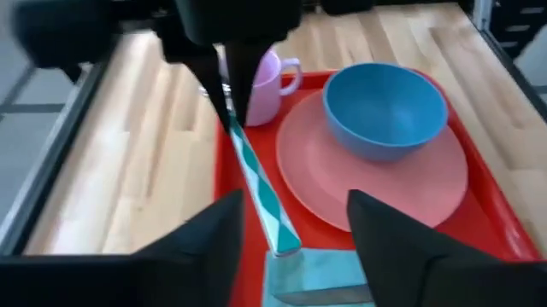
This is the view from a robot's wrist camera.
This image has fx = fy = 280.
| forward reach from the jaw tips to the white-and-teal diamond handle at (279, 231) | 1 inch |
